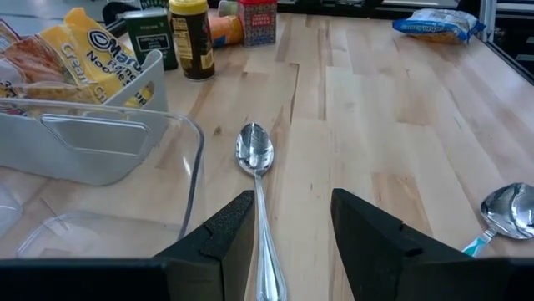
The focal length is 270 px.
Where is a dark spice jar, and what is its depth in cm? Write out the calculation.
Location: (189, 24)
Opposite edges: (176, 41), (210, 37)
Size in pixels = √((210 - 176)² + (41 - 37)²) = 34 px
True size ≈ 4.6 cm
Depth = focal length × true size / size in pixels = 270 × 4.6 / 34 = 36.5 cm
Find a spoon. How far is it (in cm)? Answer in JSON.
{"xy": [254, 150], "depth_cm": 27.1}
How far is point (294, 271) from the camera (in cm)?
20.0
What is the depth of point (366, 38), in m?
0.543
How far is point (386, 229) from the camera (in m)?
0.071
